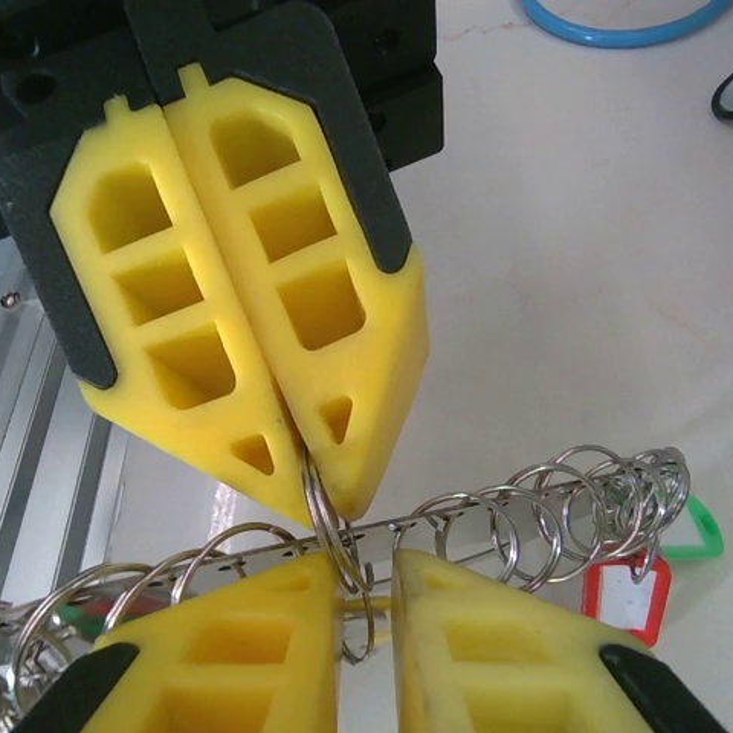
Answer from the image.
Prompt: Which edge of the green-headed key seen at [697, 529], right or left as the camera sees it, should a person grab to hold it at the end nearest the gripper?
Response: left

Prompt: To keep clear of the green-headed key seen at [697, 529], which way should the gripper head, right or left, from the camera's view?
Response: left

